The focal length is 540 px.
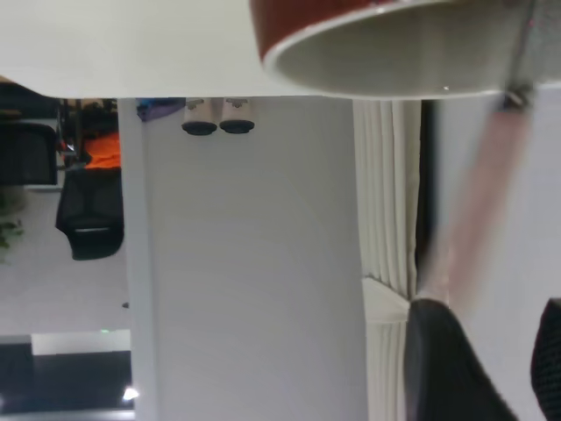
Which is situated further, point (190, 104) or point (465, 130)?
point (190, 104)

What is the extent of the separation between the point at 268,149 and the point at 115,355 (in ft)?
11.02

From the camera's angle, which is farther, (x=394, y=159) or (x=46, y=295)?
(x=46, y=295)

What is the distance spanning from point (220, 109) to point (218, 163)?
0.17m

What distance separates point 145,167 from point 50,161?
2.32m

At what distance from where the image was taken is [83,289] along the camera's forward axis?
4336 mm

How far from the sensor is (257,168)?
157.3cm

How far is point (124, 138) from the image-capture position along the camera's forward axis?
1.56 m

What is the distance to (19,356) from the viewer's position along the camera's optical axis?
14.333 ft

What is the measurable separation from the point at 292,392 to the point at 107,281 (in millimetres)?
3085

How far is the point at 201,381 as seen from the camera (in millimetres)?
1597

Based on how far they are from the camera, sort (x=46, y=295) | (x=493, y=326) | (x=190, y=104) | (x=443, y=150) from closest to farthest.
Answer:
(x=493, y=326) < (x=443, y=150) < (x=190, y=104) < (x=46, y=295)

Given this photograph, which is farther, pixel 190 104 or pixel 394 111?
pixel 190 104

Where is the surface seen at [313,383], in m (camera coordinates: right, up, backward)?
(0.080, -0.496, -1.601)

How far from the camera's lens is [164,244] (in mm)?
1580

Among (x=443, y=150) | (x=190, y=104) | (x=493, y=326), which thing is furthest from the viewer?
(x=190, y=104)

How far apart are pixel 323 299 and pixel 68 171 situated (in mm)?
2805

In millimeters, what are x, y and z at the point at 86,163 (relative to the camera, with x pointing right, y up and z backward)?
(-1334, 357, -3605)

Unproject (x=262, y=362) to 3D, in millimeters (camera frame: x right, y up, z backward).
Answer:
(-71, -433, -1597)

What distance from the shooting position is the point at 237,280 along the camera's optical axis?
1586mm

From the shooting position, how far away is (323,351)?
1.60m

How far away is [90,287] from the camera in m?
4.33

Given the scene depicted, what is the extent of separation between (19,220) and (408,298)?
3.86 metres
